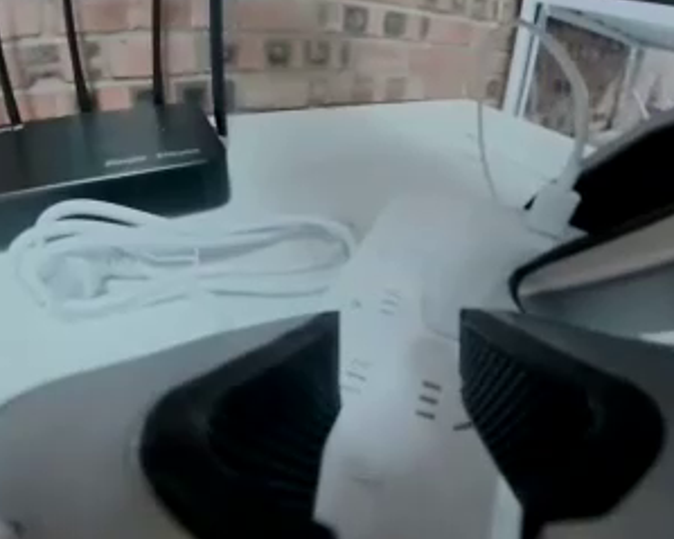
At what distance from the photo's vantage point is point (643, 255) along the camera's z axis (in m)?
0.07

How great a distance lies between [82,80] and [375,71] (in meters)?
0.43

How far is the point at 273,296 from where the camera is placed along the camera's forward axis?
19.7 cm

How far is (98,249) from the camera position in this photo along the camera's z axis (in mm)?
168

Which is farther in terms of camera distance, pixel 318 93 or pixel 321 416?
pixel 318 93

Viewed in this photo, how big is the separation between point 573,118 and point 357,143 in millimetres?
942

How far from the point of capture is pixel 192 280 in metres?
0.19

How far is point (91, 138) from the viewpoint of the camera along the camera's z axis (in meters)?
0.25

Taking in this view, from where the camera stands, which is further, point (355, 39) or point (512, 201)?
point (355, 39)

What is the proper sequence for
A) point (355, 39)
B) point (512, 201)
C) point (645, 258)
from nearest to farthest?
point (645, 258), point (512, 201), point (355, 39)

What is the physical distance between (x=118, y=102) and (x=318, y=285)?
1.265 ft

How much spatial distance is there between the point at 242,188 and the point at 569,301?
0.879ft

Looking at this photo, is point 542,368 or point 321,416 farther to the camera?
point 321,416

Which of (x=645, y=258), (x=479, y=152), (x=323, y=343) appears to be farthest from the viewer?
(x=479, y=152)

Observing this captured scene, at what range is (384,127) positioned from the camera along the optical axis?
440 millimetres

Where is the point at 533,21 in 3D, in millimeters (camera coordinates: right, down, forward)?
(404, -484, 490)

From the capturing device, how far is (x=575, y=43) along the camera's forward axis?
0.67 metres

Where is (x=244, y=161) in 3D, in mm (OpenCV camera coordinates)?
(-98, -107, 337)

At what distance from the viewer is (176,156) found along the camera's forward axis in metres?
0.23

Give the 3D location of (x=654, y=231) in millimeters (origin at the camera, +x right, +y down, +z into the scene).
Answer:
(88, -4, 73)

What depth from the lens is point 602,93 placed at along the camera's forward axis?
2.920 feet

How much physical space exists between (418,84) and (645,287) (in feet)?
1.94

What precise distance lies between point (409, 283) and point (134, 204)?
194 mm
